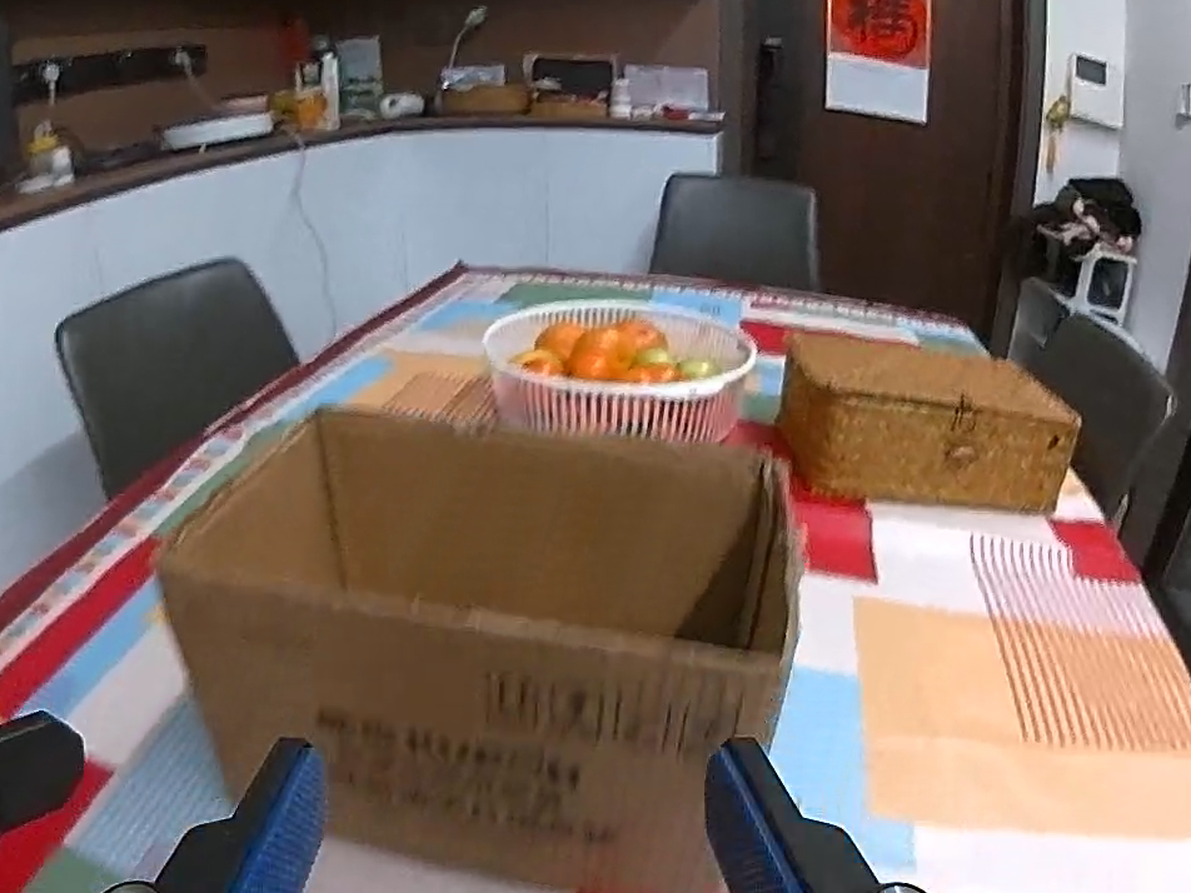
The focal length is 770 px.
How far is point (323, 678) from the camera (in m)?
0.27
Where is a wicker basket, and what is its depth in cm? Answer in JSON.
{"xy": [876, 419], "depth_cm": 55.1}
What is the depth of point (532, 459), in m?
0.36
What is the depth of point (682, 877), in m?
0.28
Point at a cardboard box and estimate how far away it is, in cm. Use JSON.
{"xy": [514, 639], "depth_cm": 23.1}
